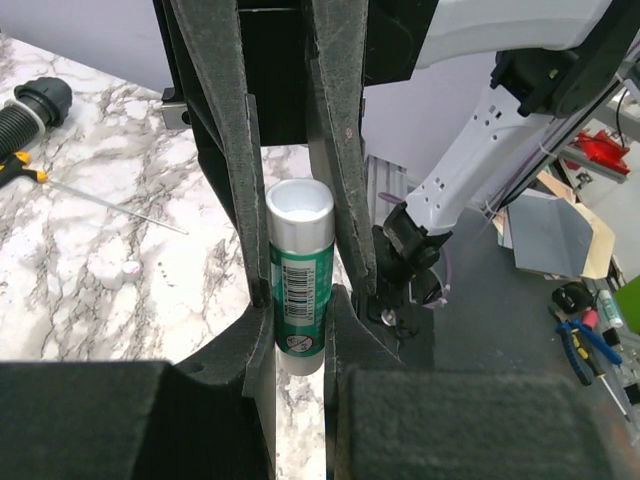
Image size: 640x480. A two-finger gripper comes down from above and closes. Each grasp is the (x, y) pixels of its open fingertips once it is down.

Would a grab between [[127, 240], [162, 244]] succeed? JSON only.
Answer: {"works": false, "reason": "misses"}

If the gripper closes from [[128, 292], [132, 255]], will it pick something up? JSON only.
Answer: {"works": true}

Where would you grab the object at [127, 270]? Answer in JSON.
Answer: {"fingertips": [[111, 276], [151, 270]]}

